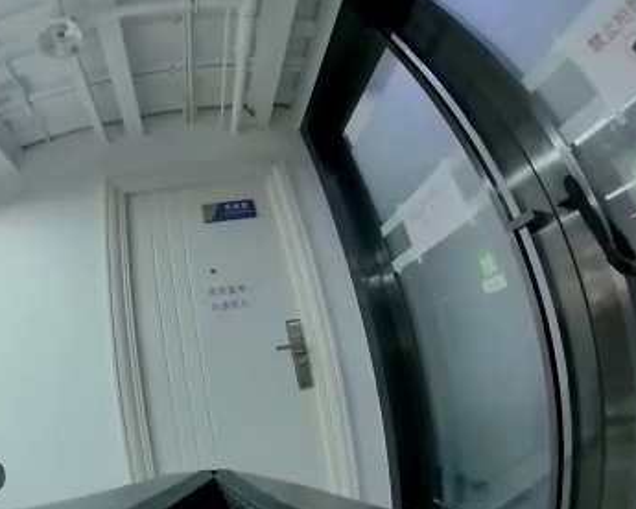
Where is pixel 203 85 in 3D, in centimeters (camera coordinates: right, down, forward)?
(-60.2, -106.6, 158.2)

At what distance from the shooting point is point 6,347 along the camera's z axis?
2.308 feet

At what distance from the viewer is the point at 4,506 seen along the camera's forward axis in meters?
0.354

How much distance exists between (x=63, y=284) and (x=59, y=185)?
0.650m

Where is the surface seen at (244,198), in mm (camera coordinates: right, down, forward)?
(-389, -322, 1553)

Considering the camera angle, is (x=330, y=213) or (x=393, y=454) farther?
(x=330, y=213)

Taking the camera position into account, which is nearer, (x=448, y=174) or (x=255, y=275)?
(x=448, y=174)

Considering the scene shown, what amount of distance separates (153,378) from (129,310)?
1.131ft

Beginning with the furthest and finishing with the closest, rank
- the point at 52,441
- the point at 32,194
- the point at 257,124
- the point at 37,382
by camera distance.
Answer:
1. the point at 257,124
2. the point at 32,194
3. the point at 37,382
4. the point at 52,441

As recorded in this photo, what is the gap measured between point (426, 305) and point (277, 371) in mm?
722

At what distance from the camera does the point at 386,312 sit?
56.56 inches

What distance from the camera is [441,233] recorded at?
1.166 m

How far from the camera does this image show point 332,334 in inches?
52.57

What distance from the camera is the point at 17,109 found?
40.05 inches

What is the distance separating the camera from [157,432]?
883 mm

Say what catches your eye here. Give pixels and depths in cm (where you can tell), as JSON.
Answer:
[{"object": "white sign", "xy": [627, 30]}, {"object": "white door", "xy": [222, 366], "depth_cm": 112.2}, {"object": "green sticker", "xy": [489, 262]}, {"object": "blue plate", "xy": [235, 211], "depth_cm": 149.7}, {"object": "small notice", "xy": [229, 295], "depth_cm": 127.9}]

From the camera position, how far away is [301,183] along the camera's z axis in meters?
1.698

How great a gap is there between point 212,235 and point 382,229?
85.6cm
